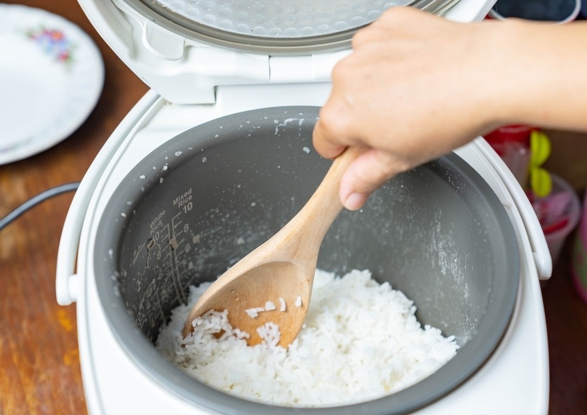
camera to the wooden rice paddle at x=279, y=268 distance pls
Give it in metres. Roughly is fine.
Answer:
~0.53 m
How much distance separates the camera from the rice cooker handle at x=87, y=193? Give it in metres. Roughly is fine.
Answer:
~0.53 m
